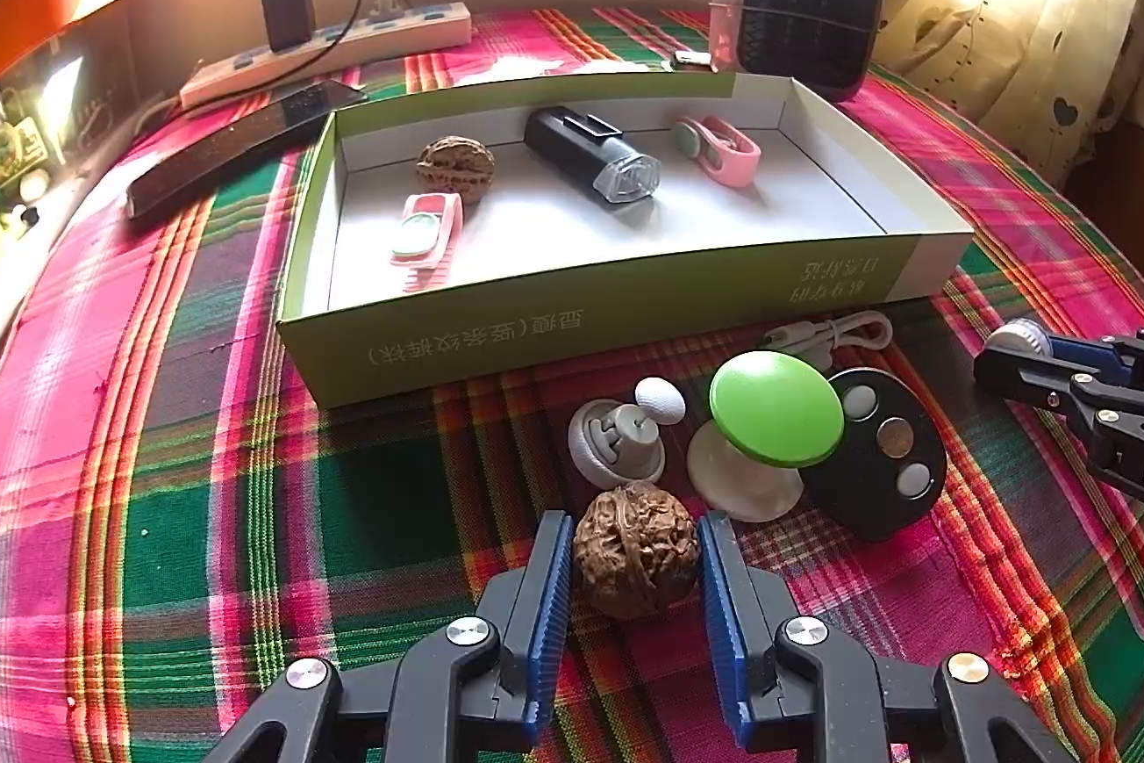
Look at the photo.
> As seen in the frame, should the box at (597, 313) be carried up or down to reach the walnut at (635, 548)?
down
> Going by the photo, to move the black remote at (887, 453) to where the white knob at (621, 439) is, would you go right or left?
left
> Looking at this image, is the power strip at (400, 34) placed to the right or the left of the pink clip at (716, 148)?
left
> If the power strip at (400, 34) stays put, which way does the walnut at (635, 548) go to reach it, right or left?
left
